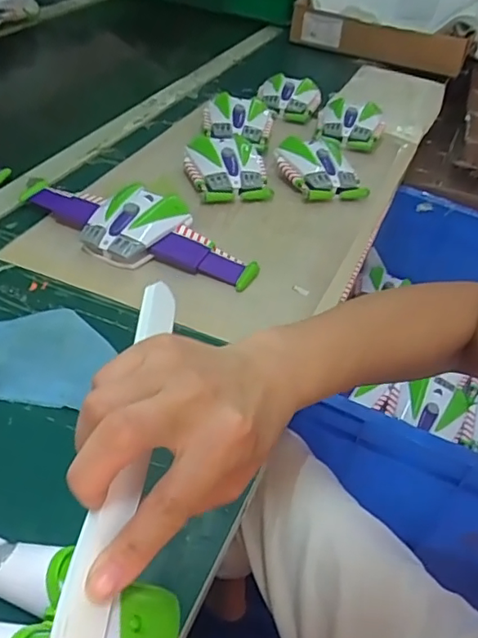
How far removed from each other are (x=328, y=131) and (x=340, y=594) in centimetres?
64.2

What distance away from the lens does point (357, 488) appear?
609mm

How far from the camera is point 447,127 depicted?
124.2cm

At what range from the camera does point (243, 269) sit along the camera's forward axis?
1.936 ft

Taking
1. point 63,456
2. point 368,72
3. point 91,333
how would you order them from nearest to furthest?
point 63,456 → point 91,333 → point 368,72

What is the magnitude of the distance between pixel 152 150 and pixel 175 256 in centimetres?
30.4

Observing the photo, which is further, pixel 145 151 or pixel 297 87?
pixel 297 87

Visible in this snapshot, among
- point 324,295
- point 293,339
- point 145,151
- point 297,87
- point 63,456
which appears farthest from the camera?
point 297,87

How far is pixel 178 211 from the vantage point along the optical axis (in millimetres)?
627

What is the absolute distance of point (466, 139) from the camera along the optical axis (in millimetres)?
1024

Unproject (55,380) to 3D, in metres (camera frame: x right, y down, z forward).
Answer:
(-0.152, 0.051, 0.468)

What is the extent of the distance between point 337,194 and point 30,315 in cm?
41.1

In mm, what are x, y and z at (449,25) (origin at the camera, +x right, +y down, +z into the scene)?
(452, -628, 1195)

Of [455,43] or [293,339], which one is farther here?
[455,43]

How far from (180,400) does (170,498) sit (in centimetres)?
3.8

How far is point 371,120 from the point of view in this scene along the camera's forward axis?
854 mm

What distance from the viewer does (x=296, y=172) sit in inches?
28.78

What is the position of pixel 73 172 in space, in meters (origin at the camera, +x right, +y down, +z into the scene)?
(-0.223, -0.197, 0.758)

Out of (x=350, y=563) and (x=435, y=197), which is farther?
(x=435, y=197)

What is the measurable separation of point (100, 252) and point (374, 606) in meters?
0.429

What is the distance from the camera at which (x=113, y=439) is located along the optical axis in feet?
0.635

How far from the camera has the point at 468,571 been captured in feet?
2.026

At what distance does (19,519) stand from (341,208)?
510mm
